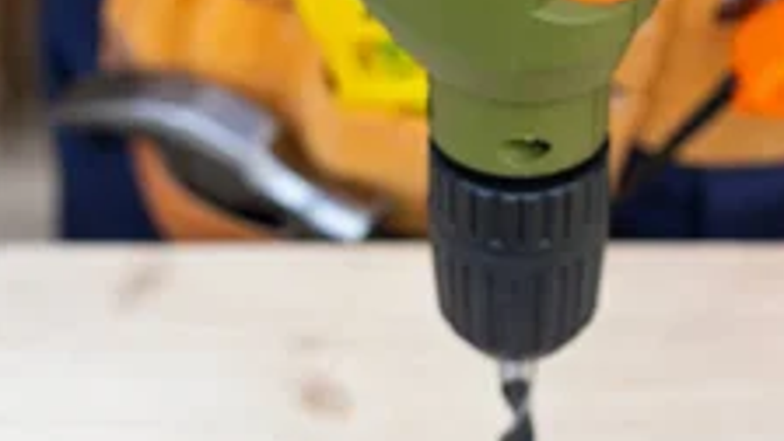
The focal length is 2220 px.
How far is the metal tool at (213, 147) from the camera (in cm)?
81.8
